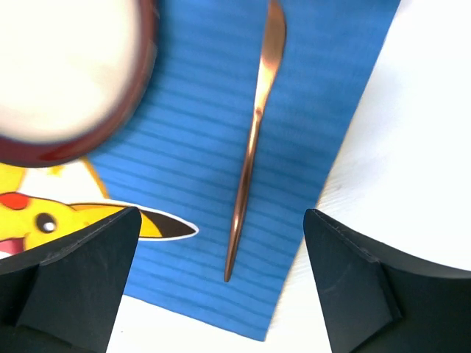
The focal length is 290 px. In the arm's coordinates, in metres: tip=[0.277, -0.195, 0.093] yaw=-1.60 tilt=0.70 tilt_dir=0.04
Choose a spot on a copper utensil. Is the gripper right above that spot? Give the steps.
Copper utensil: pixel (275, 27)
Spot straight below the gripper: (230, 186)
Offset right in the image ≈ 0.030 m
Offset up in the image ≈ 0.111 m
Image right, in the arm's axes = (cos(yaw), sin(yaw)) = (cos(-1.60), sin(-1.60)) = (-0.029, -1.000)
Image up, in the arm's axes = (-sin(yaw), cos(yaw)) = (1.000, -0.029)
Move = offset right × image right + offset up × image up = 0.030 × (-0.029, -1.000) + 0.111 × (1.000, -0.029) = (0.110, -0.033) m
New position = tip + move = (0.277, -0.195) + (0.110, -0.033) = (0.387, -0.228) m
Length of the move = √(0.110² + (-0.033)²) = 0.115 m
Lined up (within 0.02 m)? 0.115 ≥ 0.02, so no
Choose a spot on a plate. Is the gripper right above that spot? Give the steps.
Plate: pixel (76, 68)
Spot straight below the gripper: (230, 186)
Offset right in the image ≈ -0.113 m
Offset up in the image ≈ 0.087 m
Image right, in the arm's axes = (cos(yaw), sin(yaw)) = (cos(-1.60), sin(-1.60)) = (-0.029, -1.000)
Image up, in the arm's axes = (-sin(yaw), cos(yaw)) = (1.000, -0.029)
Move = offset right × image right + offset up × image up = -0.113 × (-0.029, -1.000) + 0.087 × (1.000, -0.029) = (0.090, 0.110) m
New position = tip + move = (0.277, -0.195) + (0.090, 0.110) = (0.367, -0.085) m
Length of the move = √(0.090² + 0.110²) = 0.142 m
Lined up (within 0.02 m)? 0.142 ≥ 0.02, so no
